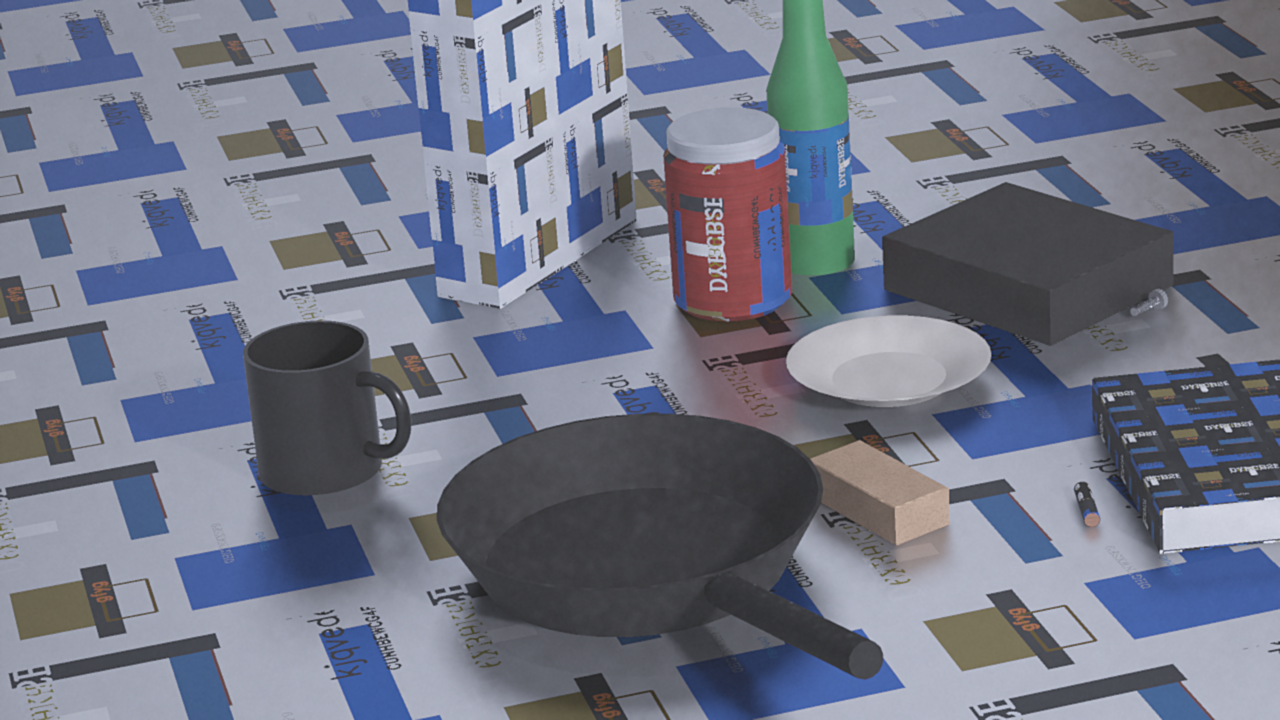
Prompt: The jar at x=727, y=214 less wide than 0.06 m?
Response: Nope.

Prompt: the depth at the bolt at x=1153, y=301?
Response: The camera is 2.30 m from the bolt at x=1153, y=301.

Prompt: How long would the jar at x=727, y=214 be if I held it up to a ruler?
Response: Approximately 0.15 m.

